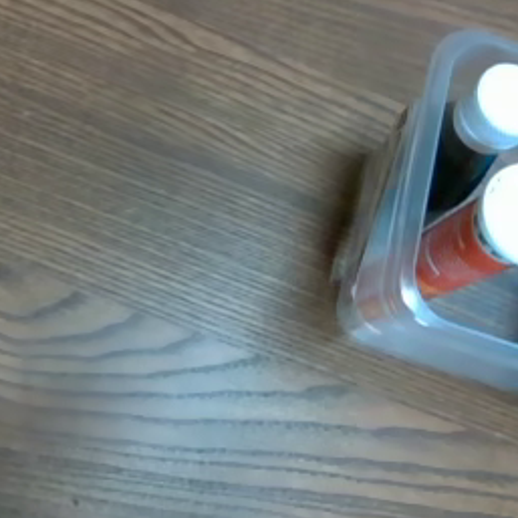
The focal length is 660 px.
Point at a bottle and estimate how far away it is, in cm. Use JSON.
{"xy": [512, 230], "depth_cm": 20.6}
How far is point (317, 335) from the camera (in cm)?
33.6
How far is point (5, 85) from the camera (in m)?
0.328
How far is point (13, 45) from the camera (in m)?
0.333
